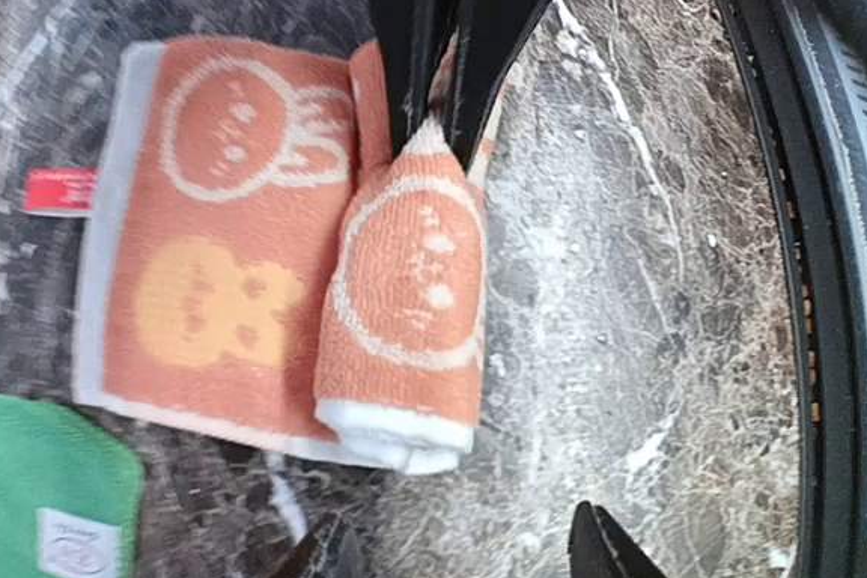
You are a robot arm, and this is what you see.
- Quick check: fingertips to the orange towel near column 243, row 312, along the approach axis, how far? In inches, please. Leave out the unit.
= 2.5
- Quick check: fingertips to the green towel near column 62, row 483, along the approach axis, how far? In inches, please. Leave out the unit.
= 1.0
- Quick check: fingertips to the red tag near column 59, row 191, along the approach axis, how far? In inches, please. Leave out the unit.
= 3.6
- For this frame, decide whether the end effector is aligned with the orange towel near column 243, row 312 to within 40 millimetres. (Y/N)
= N
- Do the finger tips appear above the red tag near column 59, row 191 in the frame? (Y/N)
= N
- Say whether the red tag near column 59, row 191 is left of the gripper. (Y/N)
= Y
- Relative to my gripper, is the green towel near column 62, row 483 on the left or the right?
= left
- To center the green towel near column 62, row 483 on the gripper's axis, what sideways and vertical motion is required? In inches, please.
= left by 5.4 / down by 1.4
